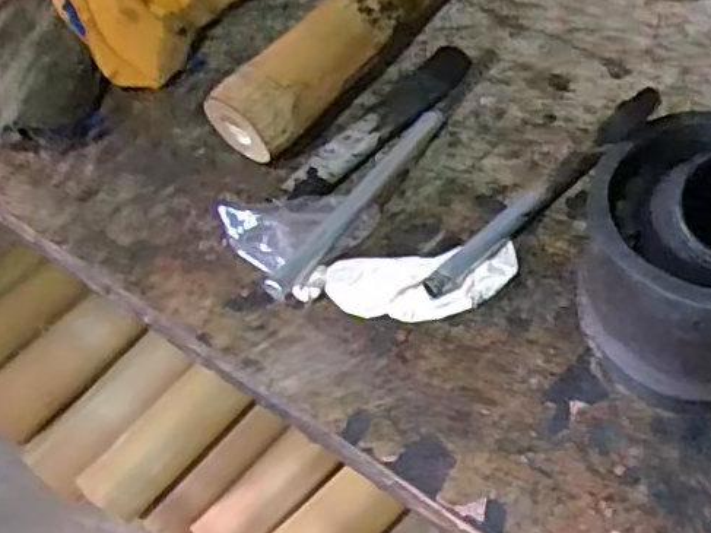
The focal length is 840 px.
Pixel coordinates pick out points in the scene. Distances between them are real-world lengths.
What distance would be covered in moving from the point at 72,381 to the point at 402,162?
0.620m

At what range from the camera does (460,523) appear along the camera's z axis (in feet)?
1.276

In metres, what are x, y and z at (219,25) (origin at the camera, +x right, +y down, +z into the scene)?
(-0.087, -0.162, 0.601)

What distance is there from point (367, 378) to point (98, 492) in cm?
53.8

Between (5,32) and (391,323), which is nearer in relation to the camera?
(391,323)

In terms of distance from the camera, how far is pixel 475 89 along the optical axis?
530 mm

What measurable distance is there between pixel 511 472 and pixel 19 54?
402 millimetres

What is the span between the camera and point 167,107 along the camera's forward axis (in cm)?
57.6

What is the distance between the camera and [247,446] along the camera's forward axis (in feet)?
3.146

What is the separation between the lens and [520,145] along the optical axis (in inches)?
20.12

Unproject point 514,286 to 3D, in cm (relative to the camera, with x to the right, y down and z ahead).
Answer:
(8.7, 1.1, 44.8)

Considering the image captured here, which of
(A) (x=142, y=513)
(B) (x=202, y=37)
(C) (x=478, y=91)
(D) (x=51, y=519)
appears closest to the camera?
(C) (x=478, y=91)

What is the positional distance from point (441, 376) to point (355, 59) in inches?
8.17

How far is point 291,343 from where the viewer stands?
46.2 centimetres

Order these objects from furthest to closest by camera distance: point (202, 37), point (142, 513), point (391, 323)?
point (142, 513) > point (202, 37) > point (391, 323)

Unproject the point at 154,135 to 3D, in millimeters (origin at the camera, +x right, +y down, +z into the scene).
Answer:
(-122, -82, 563)

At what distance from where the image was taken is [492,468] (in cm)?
39.8

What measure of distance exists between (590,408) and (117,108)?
0.354m

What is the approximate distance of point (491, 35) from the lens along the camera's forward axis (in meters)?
0.554

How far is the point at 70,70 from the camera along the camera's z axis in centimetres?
56.6

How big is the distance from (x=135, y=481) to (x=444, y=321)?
1.813ft
